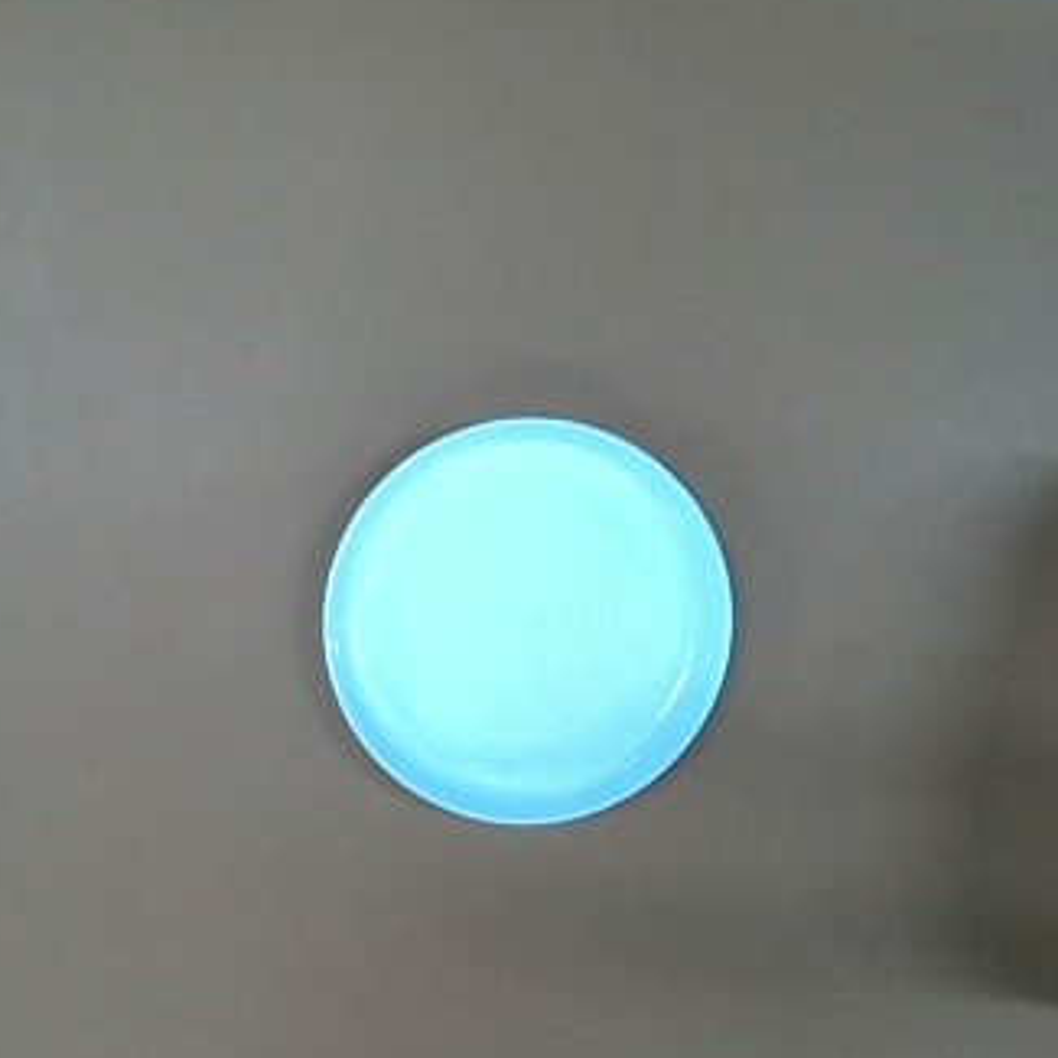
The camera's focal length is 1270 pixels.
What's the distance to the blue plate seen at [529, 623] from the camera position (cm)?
58.9cm.

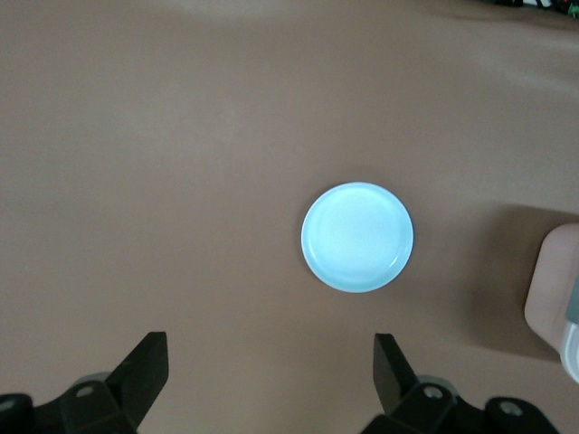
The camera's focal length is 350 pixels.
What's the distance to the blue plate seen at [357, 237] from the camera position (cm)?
60.0cm.

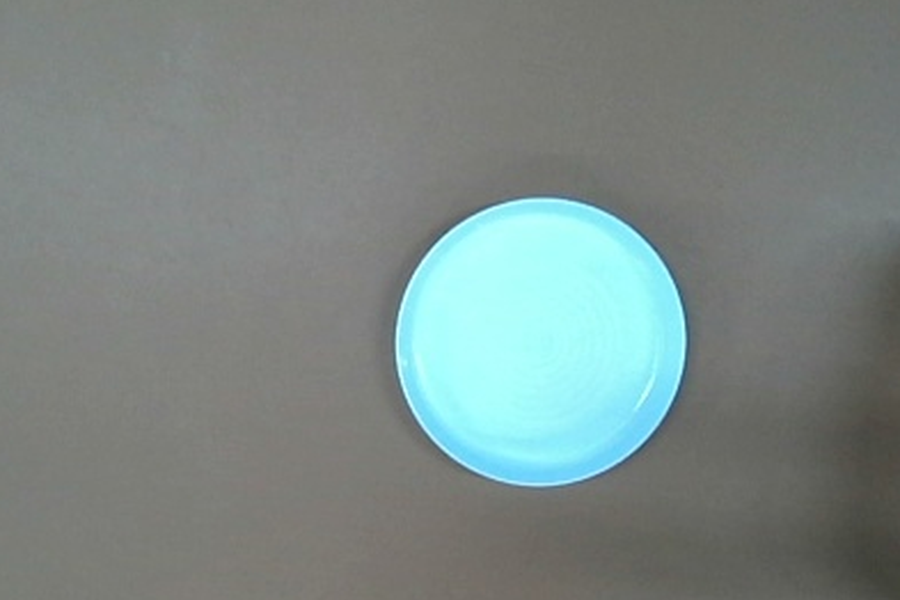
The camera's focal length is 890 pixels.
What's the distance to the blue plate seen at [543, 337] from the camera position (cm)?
58.3cm.

